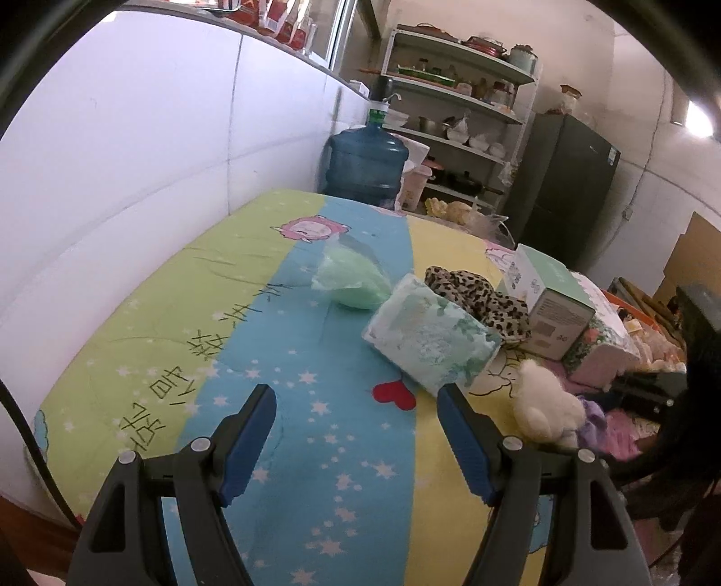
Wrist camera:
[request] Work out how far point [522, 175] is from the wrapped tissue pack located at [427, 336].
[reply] 218.1 cm
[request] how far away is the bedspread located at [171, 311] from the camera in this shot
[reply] 18.3 cm
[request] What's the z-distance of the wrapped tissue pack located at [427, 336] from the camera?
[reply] 15.9 cm
